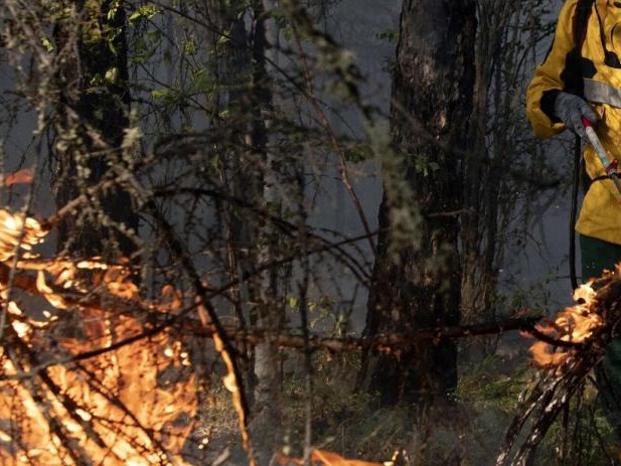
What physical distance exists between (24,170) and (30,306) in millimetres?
3490

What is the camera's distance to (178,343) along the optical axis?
3.18 meters

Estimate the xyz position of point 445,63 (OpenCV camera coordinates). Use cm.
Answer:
(75, -94, 566)

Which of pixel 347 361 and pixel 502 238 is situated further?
pixel 502 238

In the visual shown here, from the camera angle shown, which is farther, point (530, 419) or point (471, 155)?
point (530, 419)

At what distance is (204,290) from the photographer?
2.74 metres

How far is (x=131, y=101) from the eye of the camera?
23.6ft

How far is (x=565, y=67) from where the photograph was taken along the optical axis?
16.3 feet

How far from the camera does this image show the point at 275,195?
6887 mm

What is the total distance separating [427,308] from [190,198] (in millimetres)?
2925

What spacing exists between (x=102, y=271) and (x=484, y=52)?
522 centimetres

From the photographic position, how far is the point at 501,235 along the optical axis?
915 centimetres

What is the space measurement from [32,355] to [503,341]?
12.1 metres

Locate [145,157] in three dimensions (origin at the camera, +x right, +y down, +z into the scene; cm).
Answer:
(-44, -20, 274)

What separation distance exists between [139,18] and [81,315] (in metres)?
3.41

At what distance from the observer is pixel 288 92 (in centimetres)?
250

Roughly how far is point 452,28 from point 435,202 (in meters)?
0.98

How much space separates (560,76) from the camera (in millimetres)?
4987

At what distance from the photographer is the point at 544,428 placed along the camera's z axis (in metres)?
3.81

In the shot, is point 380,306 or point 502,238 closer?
point 380,306

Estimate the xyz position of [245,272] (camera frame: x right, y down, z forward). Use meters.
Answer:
(-0.18, 0.11, 2.82)

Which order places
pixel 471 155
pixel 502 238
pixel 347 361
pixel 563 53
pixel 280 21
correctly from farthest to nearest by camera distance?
pixel 502 238 → pixel 280 21 → pixel 563 53 → pixel 347 361 → pixel 471 155

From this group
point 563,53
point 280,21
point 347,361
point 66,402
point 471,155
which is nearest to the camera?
point 471,155
